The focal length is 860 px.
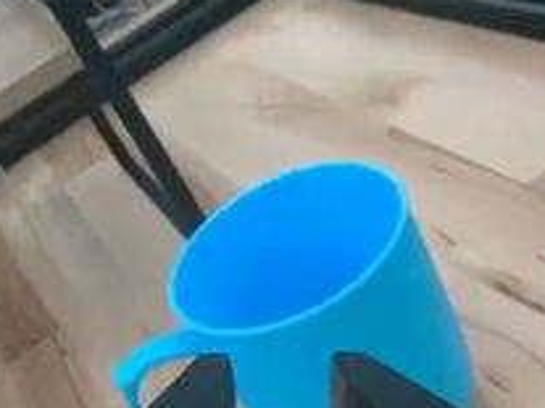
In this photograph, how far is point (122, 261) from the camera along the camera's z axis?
515 millimetres

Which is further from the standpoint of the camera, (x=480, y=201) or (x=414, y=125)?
(x=414, y=125)

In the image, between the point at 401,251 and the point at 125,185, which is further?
the point at 125,185

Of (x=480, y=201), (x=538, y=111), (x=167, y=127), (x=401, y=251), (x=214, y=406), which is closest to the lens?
(x=214, y=406)

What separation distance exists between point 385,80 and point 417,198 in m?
0.14

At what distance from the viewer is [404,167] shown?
1.529ft

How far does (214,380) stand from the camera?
0.308ft

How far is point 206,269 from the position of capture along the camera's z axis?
1.011 feet

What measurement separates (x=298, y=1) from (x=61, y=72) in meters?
0.39

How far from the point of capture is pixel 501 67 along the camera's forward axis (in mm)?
504

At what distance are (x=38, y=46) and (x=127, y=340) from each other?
0.518 feet

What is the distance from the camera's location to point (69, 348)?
0.46 m

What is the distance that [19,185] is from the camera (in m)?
0.69

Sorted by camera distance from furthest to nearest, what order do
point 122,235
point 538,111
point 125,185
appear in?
point 125,185 → point 122,235 → point 538,111

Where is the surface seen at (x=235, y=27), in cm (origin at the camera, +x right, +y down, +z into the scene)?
(-3.4, -15.5, 76.1)

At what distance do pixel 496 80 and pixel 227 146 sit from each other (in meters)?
0.18

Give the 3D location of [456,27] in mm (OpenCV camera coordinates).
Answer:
(118, -114, 569)

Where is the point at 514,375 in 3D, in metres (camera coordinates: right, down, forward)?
(0.088, 0.063, 0.321)

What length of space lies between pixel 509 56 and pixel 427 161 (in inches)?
3.85

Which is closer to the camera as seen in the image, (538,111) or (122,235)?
(538,111)

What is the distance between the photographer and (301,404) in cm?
27.0

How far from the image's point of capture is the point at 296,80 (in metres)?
0.61

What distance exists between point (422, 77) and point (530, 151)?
0.12 metres
